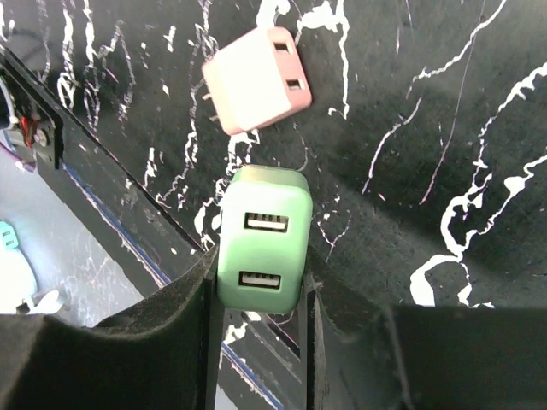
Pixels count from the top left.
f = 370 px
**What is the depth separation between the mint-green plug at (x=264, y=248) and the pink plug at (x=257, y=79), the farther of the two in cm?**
roughly 6.3 centimetres

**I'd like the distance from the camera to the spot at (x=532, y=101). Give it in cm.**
roughly 13.3 centimetres

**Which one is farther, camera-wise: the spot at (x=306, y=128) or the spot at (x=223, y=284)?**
the spot at (x=306, y=128)

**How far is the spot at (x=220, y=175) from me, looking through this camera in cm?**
roughly 25.4 centimetres

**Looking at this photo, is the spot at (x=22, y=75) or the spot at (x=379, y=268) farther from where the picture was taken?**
the spot at (x=22, y=75)

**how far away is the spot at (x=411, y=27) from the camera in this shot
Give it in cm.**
roughly 15.0 centimetres

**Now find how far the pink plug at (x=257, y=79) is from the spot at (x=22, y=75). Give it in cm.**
roughly 36.6 centimetres

